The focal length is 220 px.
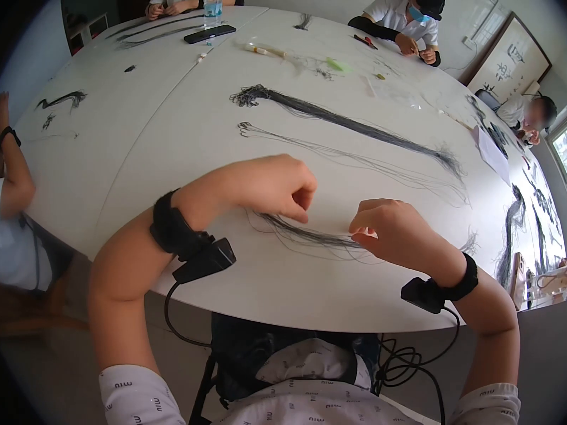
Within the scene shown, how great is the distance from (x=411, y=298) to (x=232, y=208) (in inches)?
9.56

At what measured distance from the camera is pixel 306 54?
1.568 feet

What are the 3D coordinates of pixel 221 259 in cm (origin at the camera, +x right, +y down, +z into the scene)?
(-6.3, 4.6, 20.9)

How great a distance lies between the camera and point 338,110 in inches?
15.49

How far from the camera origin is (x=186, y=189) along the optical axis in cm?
18.4

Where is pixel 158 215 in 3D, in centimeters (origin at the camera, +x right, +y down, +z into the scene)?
(-11.9, 0.3, 18.2)

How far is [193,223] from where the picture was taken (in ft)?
0.60

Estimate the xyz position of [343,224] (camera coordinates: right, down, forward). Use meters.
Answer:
(0.084, 0.018, 0.298)

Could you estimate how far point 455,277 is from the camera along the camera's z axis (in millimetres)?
179

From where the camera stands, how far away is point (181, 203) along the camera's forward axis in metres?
0.18

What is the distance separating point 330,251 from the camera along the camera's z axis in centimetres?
28.2

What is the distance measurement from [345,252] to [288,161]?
14.9 centimetres

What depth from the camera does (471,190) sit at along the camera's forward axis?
38.0cm

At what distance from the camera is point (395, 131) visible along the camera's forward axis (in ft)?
1.30
